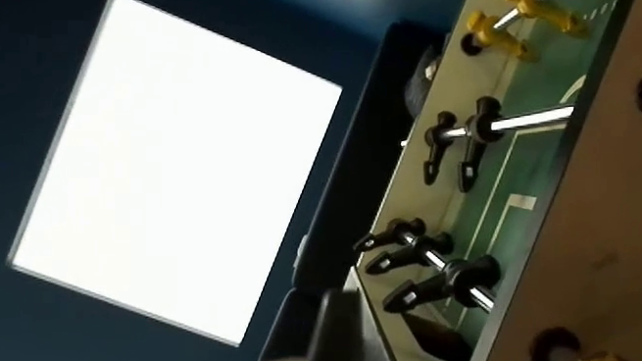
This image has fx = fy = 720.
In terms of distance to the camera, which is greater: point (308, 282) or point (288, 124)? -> point (288, 124)
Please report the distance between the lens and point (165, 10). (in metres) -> 3.93 meters
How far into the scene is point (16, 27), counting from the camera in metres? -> 3.95 meters
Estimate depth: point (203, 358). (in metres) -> 3.93 meters
